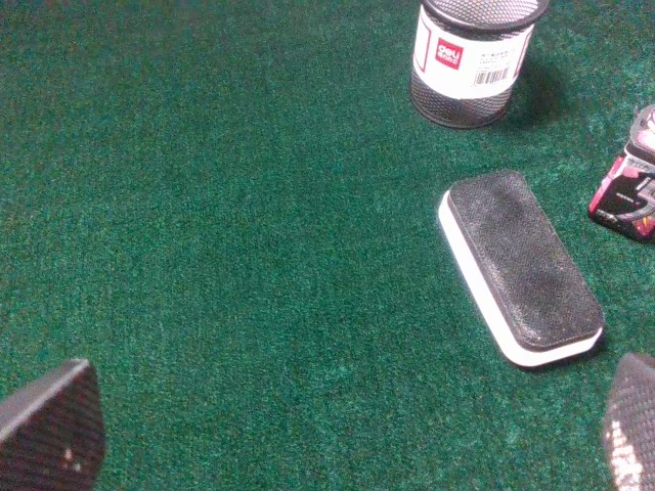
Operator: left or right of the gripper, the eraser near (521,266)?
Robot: Looks like right.
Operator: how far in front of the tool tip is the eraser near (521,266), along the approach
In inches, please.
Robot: Something like 9.5 in.
